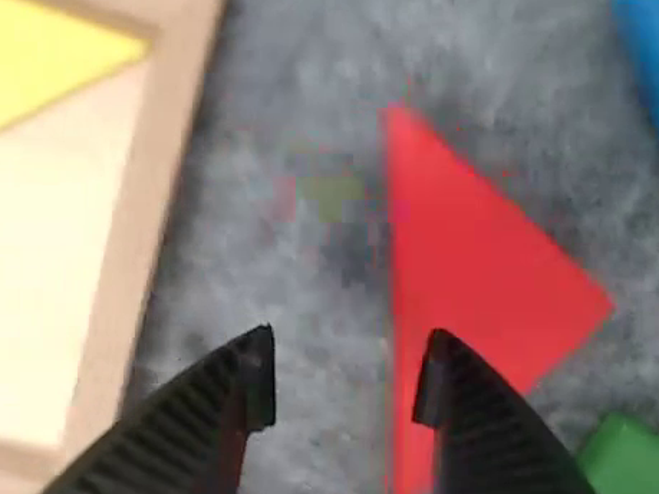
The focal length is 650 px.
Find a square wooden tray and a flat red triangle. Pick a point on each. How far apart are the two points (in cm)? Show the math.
Square wooden tray: pixel (168, 160), depth ≈ 12.6 cm
Flat red triangle: pixel (477, 275), depth ≈ 14.0 cm
Offset in the image plane ≈ 6.7 cm
Depth offset = 14.0 - 12.6 = 1.4 cm
Straight-line distance = sqrt(offset in the image plane^2 + depth offset^2) = sqrt(6.7^2 + 1.4^2) = 6.8 cm
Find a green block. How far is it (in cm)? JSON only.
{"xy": [649, 490], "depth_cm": 15.1}
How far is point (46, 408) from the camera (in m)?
0.15
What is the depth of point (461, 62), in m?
0.13
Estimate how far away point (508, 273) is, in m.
0.14
